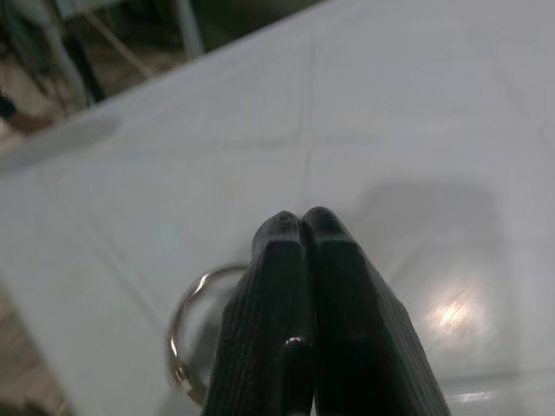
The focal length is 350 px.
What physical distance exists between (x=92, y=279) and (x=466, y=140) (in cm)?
17.0

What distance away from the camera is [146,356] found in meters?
0.107

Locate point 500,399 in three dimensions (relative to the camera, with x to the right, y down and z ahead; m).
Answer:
(0.062, 0.054, 0.096)

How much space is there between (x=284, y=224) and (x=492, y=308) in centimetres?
7.5

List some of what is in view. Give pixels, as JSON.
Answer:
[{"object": "ring", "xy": [186, 334]}]

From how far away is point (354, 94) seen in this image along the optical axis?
0.628 feet

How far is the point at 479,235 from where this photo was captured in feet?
0.432

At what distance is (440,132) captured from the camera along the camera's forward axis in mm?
170

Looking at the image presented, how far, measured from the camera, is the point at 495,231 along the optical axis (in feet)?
0.434

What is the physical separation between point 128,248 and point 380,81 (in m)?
0.159

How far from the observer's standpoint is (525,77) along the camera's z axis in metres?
0.200

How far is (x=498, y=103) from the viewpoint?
18.5cm

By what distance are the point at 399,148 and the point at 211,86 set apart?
0.356ft

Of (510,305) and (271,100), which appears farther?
(271,100)

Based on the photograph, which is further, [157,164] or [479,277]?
[157,164]

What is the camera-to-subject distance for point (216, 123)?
17.7cm

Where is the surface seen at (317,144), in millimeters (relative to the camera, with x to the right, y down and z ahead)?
(20, -27, 166)
